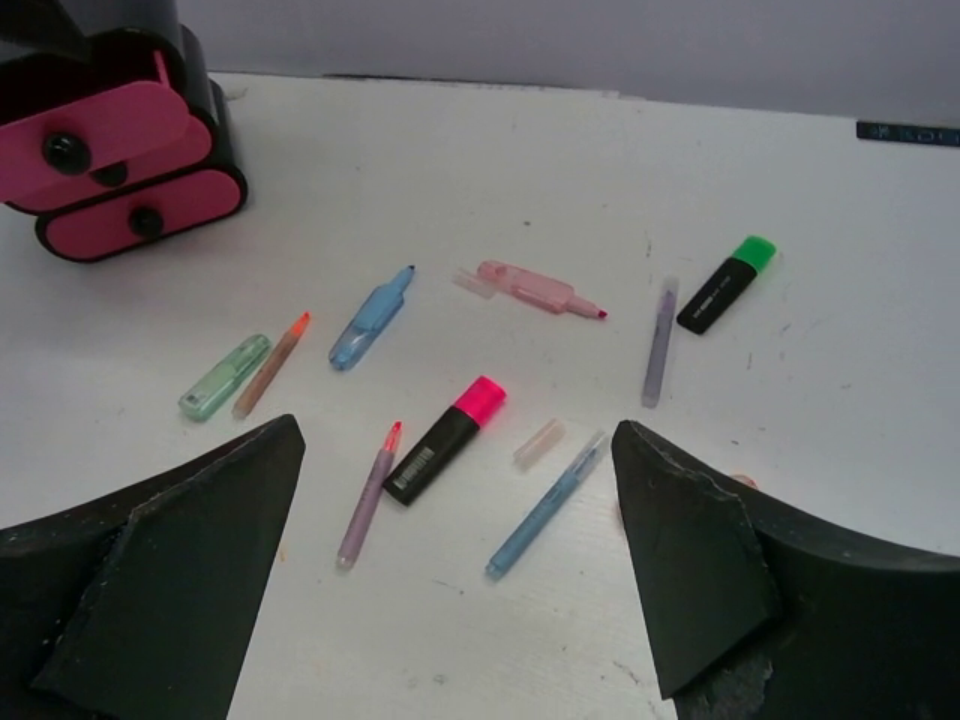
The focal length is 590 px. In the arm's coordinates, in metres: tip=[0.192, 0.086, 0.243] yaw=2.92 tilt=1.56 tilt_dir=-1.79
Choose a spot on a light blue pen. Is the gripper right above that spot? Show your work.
Light blue pen: pixel (525, 533)
Spot straight below the gripper: (521, 651)
Gap right in the picture ≈ 0.005 m
Gap up in the picture ≈ 0.067 m
Picture right, in the arm's axes = (cos(yaw), sin(yaw)) = (cos(2.92), sin(2.92)) = (-0.976, 0.220)
Picture up, in the arm's axes = (-sin(yaw), cos(yaw)) = (-0.220, -0.976)
Move = gap right × picture right + gap up × picture up = 0.005 × (-0.976, 0.220) + 0.067 × (-0.220, -0.976) = (-0.020, -0.064) m
New position = tip + move = (0.192, 0.086) + (-0.020, -0.064) = (0.172, 0.022) m
Length of the move = √((-0.020)² + (-0.064)²) = 0.067 m
Lined up (within 0.02 m)? 0.067 ≥ 0.02, so no
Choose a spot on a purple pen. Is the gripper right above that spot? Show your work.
Purple pen: pixel (365, 510)
Spot straight below the gripper: (521, 651)
Gap right in the picture ≈ -0.098 m
Gap up in the picture ≈ 0.086 m
Picture right, in the arm's axes = (cos(yaw), sin(yaw)) = (cos(2.92), sin(2.92)) = (-0.976, 0.220)
Picture up, in the arm's axes = (-sin(yaw), cos(yaw)) = (-0.220, -0.976)
Move = gap right × picture right + gap up × picture up = -0.098 × (-0.976, 0.220) + 0.086 × (-0.220, -0.976) = (0.077, -0.105) m
New position = tip + move = (0.192, 0.086) + (0.077, -0.105) = (0.269, -0.019) m
Length of the move = √(0.077² + (-0.105)²) = 0.130 m
Lined up (within 0.02 m)? 0.130 ≥ 0.02, so no
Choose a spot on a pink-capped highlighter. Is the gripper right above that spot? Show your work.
Pink-capped highlighter: pixel (534, 288)
Spot straight below the gripper: (521, 651)
Gap right in the picture ≈ 0.022 m
Gap up in the picture ≈ 0.266 m
Picture right, in the arm's axes = (cos(yaw), sin(yaw)) = (cos(2.92), sin(2.92)) = (-0.976, 0.220)
Picture up, in the arm's axes = (-sin(yaw), cos(yaw)) = (-0.220, -0.976)
Move = gap right × picture right + gap up × picture up = 0.022 × (-0.976, 0.220) + 0.266 × (-0.220, -0.976) = (-0.080, -0.255) m
New position = tip + move = (0.192, 0.086) + (-0.080, -0.255) = (0.112, -0.169) m
Length of the move = √((-0.080)² + (-0.255)²) = 0.267 m
Lined up (within 0.02 m)? 0.267 ≥ 0.02, so no
